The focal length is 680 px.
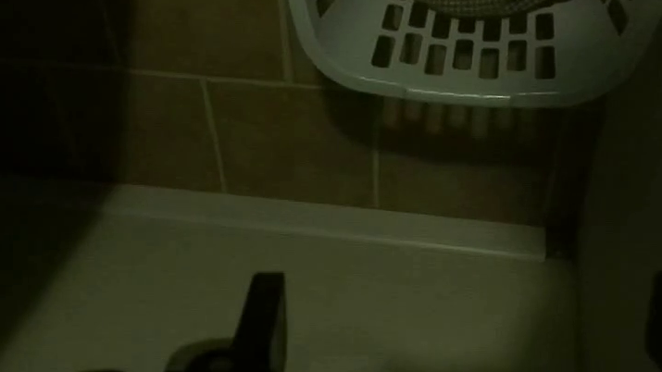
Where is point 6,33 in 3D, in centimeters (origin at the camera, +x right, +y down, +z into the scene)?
(-54.4, -25.5, 115.7)

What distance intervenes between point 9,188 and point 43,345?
0.410 meters

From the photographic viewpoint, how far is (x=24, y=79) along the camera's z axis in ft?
3.980

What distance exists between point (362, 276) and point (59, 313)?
0.517 metres

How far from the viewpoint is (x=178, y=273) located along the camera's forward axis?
3.941ft

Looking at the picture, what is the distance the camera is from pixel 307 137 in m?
1.197

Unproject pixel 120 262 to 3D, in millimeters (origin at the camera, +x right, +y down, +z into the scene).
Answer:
(-378, 138, 1224)

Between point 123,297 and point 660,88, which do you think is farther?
point 123,297

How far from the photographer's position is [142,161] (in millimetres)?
1296

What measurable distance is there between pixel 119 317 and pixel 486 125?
688mm

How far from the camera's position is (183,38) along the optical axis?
1.103 m

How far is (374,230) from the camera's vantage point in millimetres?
1254

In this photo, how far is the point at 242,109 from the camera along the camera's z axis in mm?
1180

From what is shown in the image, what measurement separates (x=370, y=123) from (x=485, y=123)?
0.190 metres

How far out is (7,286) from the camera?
1.188m

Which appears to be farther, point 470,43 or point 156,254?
point 156,254

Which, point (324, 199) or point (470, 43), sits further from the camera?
point (324, 199)

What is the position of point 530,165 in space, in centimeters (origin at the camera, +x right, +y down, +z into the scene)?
(33.9, -3.5, 115.4)

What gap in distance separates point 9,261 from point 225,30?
0.581 metres

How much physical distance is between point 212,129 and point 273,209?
0.196 meters

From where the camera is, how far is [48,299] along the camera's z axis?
116.5cm
